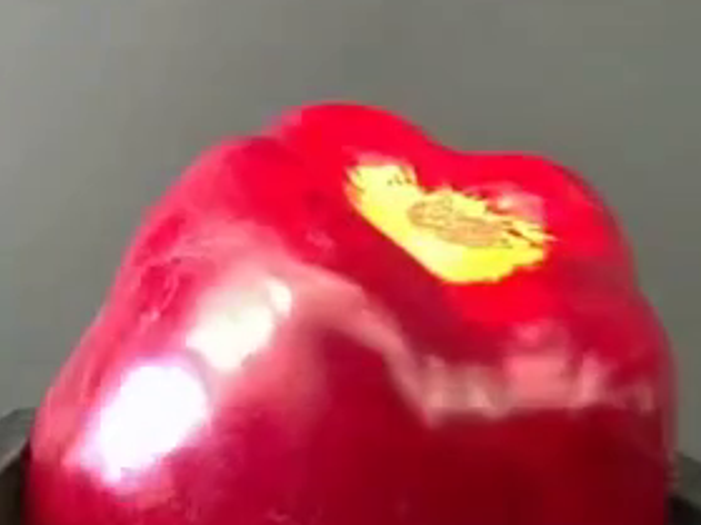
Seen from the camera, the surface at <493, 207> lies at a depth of 3.2 in.
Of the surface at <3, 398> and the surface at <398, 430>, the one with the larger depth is the surface at <3, 398>.
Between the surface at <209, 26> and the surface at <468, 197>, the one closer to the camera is the surface at <468, 197>.
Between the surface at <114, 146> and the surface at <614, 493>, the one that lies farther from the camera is the surface at <114, 146>.
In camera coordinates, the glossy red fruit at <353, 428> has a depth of 2.5 in.
